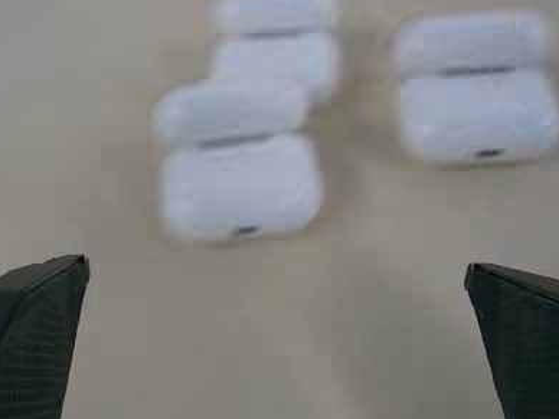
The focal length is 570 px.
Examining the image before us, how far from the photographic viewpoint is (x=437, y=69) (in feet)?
0.736

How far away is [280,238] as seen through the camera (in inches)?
7.16

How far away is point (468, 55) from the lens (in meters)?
0.229

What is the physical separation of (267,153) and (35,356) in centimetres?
13.7

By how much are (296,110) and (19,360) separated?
15.6 cm

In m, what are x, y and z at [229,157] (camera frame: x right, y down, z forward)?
(-0.018, -0.018, 0.201)

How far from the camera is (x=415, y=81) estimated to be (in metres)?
0.211

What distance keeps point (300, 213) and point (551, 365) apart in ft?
0.363

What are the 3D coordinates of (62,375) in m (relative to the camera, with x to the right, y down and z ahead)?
(-0.034, 0.026, 0.085)

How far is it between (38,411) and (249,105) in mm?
155

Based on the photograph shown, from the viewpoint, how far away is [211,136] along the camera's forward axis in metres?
0.208

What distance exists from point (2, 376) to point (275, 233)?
12.4 centimetres

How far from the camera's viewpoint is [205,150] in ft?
0.672

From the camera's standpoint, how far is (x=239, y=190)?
18.9cm

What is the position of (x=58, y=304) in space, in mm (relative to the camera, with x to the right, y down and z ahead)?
(-33, 14, 82)

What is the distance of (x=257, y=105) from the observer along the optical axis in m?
0.211

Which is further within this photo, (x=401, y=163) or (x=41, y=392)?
(x=401, y=163)

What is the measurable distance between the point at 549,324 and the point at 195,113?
160 millimetres

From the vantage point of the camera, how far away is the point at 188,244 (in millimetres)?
183
